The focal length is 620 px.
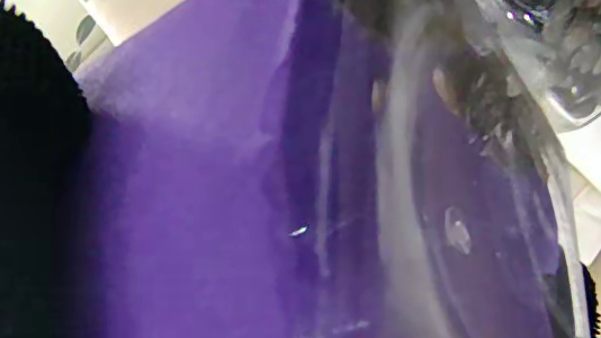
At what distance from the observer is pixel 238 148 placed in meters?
0.068

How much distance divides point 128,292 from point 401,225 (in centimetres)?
3.1

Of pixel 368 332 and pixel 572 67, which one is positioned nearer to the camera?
pixel 368 332

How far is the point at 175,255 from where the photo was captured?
0.218 ft

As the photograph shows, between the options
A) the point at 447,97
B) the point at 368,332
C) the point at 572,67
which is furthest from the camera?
the point at 572,67

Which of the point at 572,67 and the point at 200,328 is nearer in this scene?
the point at 200,328

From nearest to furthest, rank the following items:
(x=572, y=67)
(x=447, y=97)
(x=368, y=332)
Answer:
(x=368, y=332) → (x=447, y=97) → (x=572, y=67)

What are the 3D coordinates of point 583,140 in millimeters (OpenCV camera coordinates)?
(191, -18, 426)

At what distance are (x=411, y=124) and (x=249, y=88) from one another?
0.77 inches

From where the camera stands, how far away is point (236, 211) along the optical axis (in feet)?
0.212

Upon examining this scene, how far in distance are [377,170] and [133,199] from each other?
0.096 ft

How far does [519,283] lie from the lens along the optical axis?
0.279 feet

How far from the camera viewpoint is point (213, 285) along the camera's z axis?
6.2cm

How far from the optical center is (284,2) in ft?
0.242

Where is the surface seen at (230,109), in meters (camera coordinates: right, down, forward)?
(-0.008, -0.007, 0.071)

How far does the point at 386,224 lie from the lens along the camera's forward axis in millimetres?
65

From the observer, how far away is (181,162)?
72 millimetres

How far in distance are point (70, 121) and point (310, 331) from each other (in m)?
0.047

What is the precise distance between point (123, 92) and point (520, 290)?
61 millimetres

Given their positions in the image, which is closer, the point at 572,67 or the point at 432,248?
the point at 432,248

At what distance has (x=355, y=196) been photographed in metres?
0.064

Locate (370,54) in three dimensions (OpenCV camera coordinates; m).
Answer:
(0.008, -0.013, 0.072)

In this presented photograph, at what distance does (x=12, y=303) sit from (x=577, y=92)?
0.433 feet
